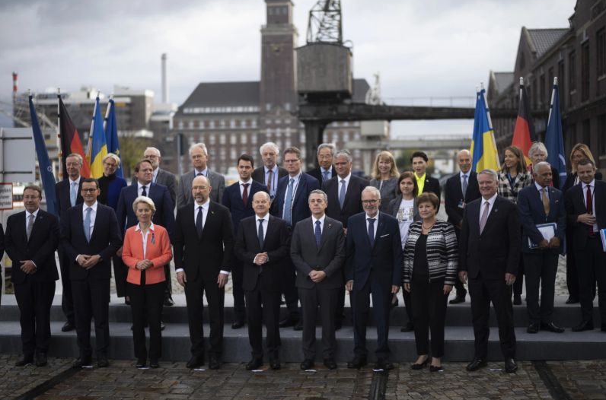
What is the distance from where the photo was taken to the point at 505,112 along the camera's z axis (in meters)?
48.8

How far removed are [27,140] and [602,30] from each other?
28.8 metres

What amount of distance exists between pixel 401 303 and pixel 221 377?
2.84 metres

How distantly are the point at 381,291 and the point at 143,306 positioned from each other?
9.27ft

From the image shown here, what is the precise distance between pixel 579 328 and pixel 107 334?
571cm

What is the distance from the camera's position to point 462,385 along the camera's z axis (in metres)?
7.16

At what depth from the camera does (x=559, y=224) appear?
8.18 metres

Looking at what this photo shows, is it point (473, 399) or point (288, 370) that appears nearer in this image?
point (473, 399)

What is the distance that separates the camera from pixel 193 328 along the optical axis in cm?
813

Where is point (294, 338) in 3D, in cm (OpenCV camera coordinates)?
(-11, 168, 834)

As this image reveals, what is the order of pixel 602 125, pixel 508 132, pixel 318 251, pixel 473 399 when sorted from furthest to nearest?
pixel 508 132, pixel 602 125, pixel 318 251, pixel 473 399

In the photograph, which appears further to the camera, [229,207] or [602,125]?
[602,125]

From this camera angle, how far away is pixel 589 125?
34928 millimetres

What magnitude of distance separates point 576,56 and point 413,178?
3233 cm

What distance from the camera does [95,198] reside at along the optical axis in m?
8.44

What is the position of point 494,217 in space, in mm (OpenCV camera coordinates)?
(2087, 187, 7541)

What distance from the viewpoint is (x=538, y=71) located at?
157ft

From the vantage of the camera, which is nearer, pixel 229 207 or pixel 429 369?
pixel 429 369

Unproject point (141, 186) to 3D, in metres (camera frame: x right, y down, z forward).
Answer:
(-2.12, -0.18, 9.03)

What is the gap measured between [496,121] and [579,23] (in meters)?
36.0

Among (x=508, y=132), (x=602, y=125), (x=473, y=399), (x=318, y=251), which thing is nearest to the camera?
(x=473, y=399)

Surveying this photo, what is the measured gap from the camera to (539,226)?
323 inches

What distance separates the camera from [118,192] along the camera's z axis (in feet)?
31.7
